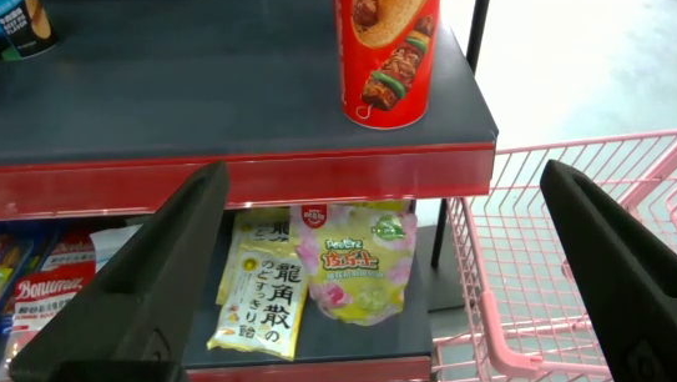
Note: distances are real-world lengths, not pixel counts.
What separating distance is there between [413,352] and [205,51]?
0.517 m

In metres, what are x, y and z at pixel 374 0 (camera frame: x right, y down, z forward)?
(0.021, -0.108, 0.228)

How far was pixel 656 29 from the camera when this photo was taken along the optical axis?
7.295 feet

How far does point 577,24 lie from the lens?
2278mm

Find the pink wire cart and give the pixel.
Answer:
(526, 270)

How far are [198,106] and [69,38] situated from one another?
211 mm

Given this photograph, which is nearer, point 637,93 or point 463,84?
point 463,84

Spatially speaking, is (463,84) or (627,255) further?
(463,84)

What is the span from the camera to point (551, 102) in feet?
6.153

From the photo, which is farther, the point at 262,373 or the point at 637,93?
the point at 637,93

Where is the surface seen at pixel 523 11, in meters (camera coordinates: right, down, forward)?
(1.117, -1.082, 2.379)

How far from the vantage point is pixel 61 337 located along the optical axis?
0.225 ft

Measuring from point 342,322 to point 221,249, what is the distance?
257mm

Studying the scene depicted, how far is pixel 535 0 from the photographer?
2.448 metres

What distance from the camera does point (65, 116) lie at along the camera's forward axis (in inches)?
12.75

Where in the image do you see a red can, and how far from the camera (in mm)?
(388,39), 244 mm

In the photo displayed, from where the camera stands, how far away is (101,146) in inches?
11.55

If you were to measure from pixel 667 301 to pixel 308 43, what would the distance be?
0.373m

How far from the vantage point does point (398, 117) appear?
0.290 metres
